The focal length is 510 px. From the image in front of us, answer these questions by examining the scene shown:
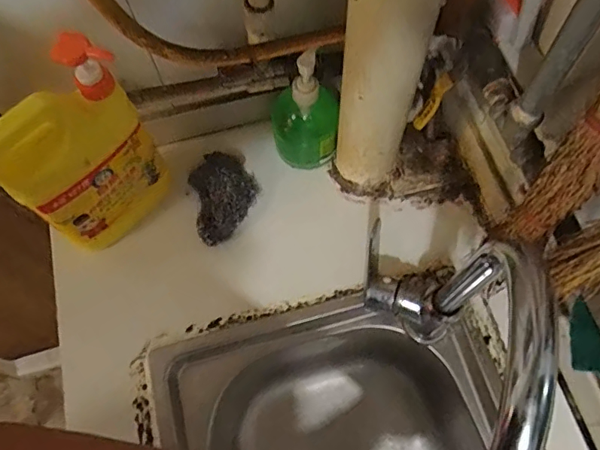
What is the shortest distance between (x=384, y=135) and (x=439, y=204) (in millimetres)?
159

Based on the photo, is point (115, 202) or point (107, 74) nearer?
point (107, 74)

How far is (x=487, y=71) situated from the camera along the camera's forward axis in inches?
18.37

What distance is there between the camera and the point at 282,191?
669 millimetres

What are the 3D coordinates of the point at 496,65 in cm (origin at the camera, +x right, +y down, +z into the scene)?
(18.0, -14.6, 46.3)

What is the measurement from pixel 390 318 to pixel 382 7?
0.350m

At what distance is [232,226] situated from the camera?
2.026ft

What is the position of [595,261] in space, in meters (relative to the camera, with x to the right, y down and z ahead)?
(0.202, 0.025, 0.347)

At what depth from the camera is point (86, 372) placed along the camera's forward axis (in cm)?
66.9

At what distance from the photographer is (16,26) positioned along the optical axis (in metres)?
0.496

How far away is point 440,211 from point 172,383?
382 mm

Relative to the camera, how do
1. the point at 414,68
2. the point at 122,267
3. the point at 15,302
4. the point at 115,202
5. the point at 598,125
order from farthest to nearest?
the point at 15,302 → the point at 122,267 → the point at 115,202 → the point at 414,68 → the point at 598,125

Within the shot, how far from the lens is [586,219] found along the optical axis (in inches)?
14.55

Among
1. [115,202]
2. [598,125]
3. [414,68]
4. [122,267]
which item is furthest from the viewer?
[122,267]

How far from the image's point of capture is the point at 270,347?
596mm

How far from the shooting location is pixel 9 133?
0.427 meters

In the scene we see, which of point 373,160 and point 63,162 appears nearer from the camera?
point 63,162

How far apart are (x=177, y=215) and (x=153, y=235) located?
1.58 inches

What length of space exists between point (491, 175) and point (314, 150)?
216 millimetres

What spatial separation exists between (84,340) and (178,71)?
1.197 ft

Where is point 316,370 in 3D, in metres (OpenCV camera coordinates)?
(0.022, 0.197, 0.684)

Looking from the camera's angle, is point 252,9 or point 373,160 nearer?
point 252,9

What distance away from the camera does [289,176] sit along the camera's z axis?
0.664 metres
